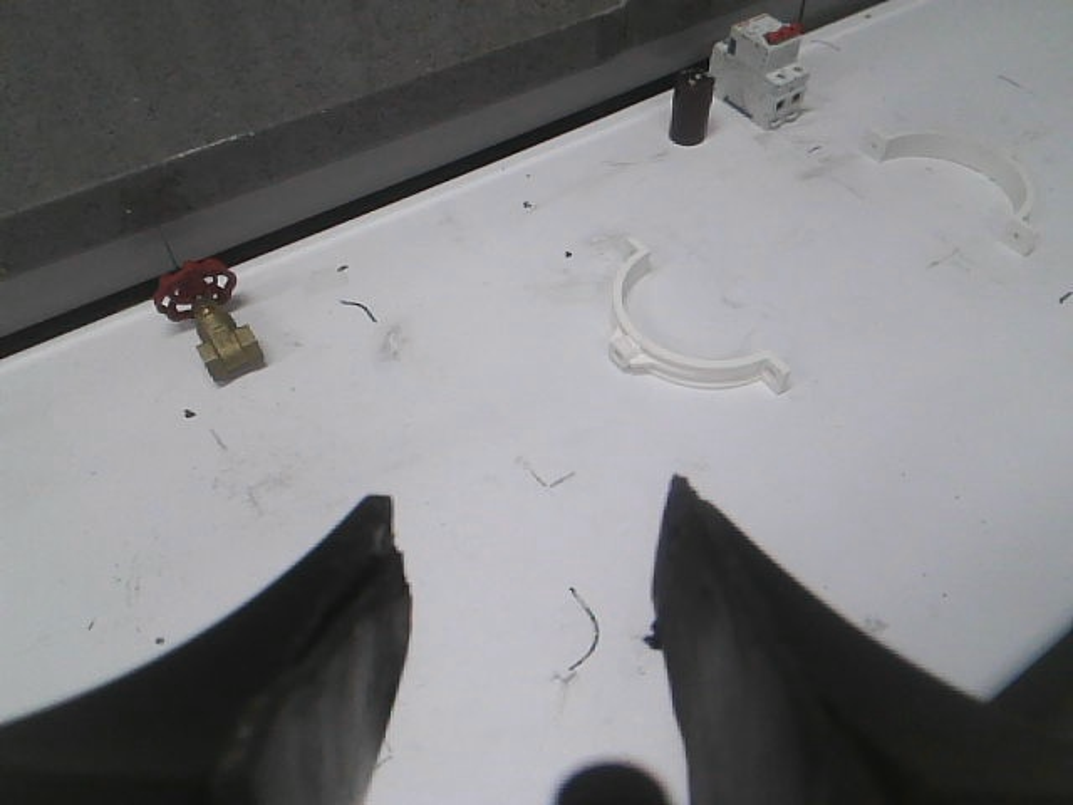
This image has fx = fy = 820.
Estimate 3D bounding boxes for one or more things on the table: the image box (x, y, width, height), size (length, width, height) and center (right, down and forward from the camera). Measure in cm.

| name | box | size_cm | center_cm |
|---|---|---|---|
| white plastic curved bracket | [609, 238, 181, 156] | [14.2, 7.6, 1.7] | [8.2, -4.0, 51.5] |
| brass valve with red handle | [153, 258, 110, 124] | [6.9, 4.8, 4.7] | [-19.8, -5.0, 51.1] |

